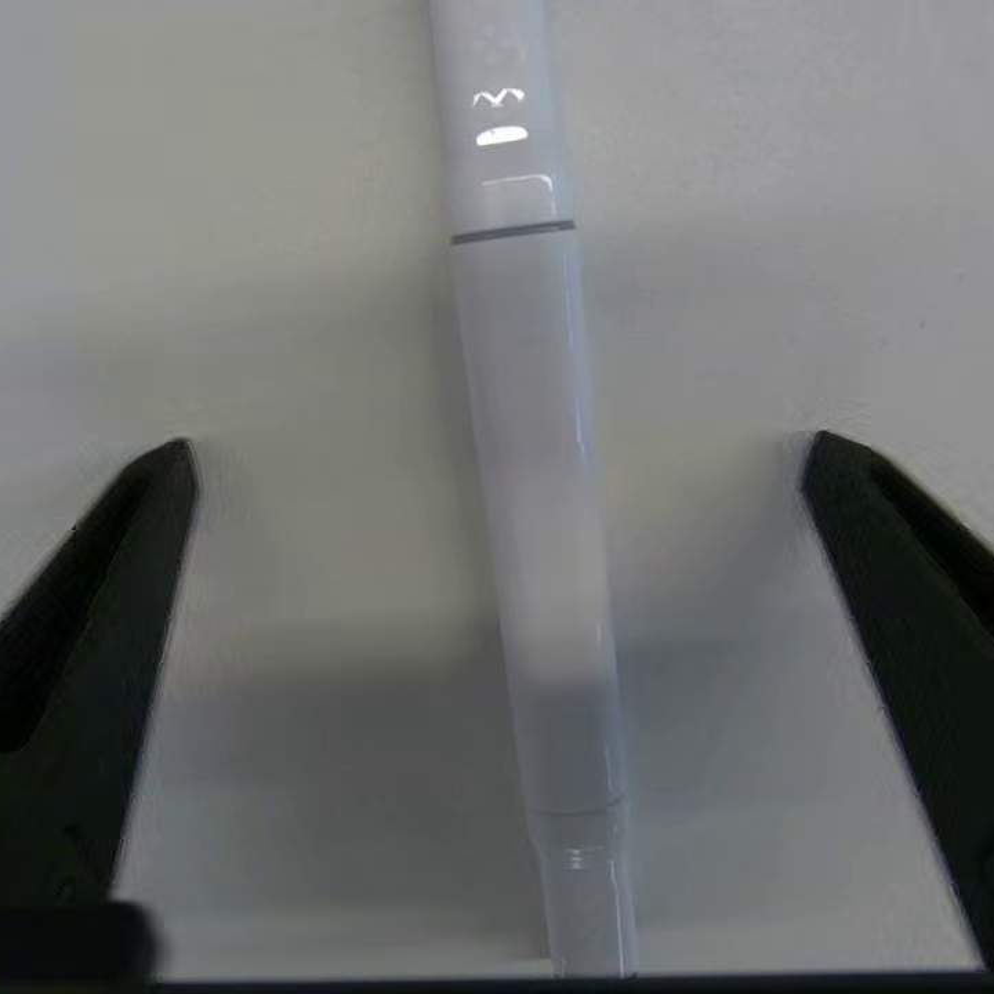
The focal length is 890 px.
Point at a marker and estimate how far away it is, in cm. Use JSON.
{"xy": [512, 291], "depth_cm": 11.9}
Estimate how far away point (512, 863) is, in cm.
14.2
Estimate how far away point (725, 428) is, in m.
0.126
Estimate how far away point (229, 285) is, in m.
0.123
